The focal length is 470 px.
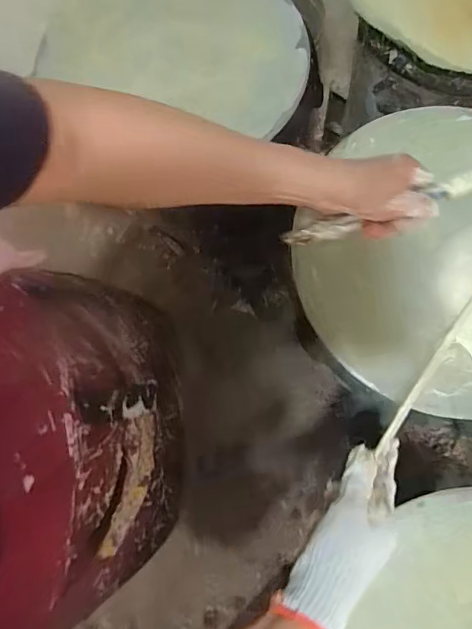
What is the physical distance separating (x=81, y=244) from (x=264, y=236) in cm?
81.6

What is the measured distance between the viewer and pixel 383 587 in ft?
1.703

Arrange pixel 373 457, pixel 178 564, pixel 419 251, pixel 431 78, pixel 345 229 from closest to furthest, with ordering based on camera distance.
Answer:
pixel 345 229 → pixel 373 457 → pixel 419 251 → pixel 431 78 → pixel 178 564

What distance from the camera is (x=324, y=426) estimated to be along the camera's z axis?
1.360m

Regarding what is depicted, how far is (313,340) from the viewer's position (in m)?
1.368

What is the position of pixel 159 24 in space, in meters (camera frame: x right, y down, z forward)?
(-0.120, -0.453, 0.705)

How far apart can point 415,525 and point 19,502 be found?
16.33 inches

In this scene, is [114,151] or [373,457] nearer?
[114,151]

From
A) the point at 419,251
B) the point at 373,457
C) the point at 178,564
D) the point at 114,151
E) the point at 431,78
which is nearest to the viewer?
the point at 114,151

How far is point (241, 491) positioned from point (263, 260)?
709mm

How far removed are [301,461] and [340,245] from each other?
3.068ft

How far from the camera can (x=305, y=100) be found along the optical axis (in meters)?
0.658

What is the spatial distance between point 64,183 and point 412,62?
1.941 ft

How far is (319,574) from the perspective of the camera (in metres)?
0.404

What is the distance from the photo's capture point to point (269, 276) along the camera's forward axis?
4.575ft

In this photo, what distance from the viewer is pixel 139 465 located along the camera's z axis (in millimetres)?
553

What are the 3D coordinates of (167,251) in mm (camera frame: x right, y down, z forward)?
(-193, -195, 1429)

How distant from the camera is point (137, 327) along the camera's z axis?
26.67 inches

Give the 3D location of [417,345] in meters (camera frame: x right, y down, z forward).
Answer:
(0.205, 0.034, 0.520)

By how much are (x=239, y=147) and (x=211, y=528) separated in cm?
121.2

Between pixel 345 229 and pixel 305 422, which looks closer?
pixel 345 229

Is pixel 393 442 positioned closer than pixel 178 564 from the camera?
Yes

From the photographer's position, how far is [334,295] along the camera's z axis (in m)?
0.565
